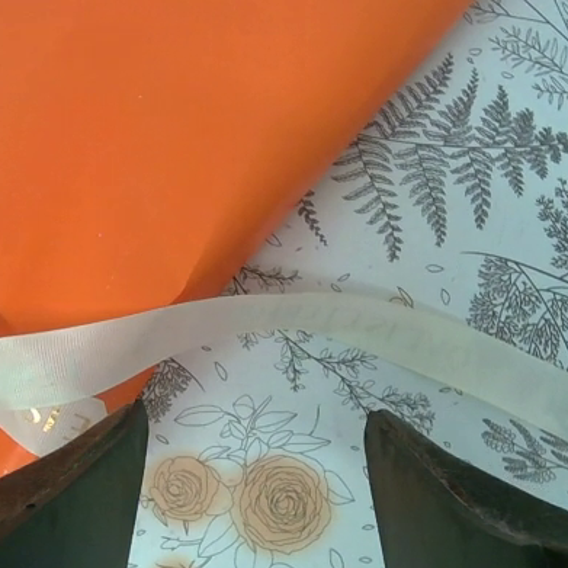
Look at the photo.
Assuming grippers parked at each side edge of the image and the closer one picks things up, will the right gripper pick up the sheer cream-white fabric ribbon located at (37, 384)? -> no
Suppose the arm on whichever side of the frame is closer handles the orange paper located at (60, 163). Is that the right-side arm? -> no
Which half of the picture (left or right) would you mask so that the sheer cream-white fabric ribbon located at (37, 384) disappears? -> left
